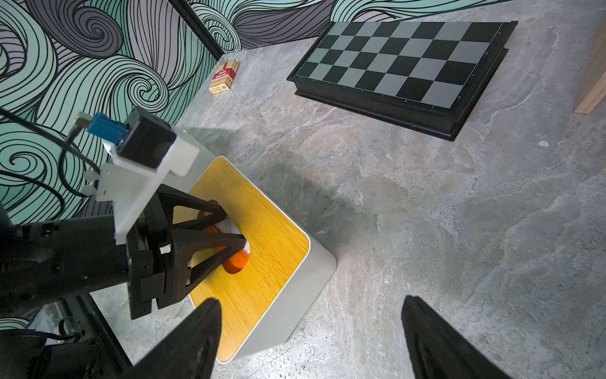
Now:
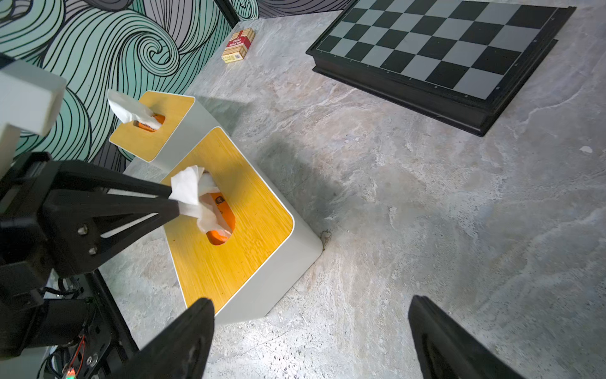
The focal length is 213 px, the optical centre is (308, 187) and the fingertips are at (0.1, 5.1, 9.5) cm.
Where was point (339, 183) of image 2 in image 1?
[328, 198]
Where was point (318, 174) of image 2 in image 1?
[308, 191]
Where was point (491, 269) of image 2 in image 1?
[473, 263]
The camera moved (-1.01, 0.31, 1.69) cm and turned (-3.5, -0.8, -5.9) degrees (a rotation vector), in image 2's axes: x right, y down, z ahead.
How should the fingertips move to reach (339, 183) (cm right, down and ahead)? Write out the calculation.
Same point in image 1: (328, 198)
Lens distortion: small
Corrected for the turn = (328, 198) rotated by (3.5, 0.8, 5.9) degrees = (330, 187)
Disparity in x = 330 − 339 = -9 px, too small to triangulate
Depth ≈ 29.6 cm
Right of the camera ≈ 4.4 cm
Down from the camera ≈ -0.4 cm
From the fingertips = (right, down, depth) − fingertips = (4.4, -0.4, 29.6) − (0.1, 5.1, 9.5) = (4.3, -5.5, 20.1) cm
Is that point where the fingertips would close? no
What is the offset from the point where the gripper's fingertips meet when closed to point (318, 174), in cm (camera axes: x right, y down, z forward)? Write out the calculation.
Same point in image 1: (308, 191)
Lens distortion: small
Corrected for the turn = (308, 191) rotated by (3.5, 0.8, 5.9) degrees = (311, 178)
Disparity in x = 311 − 318 = -7 px, too small to triangulate
Depth ≈ 31.4 cm
Right of the camera ≈ 1.6 cm
Down from the camera ≈ -1.7 cm
From the fingertips = (right, down, depth) − fingertips = (1.6, -1.7, 31.4) − (0.1, 5.1, 9.5) = (1.5, -6.8, 21.9) cm
Is that point where the fingertips would close? no
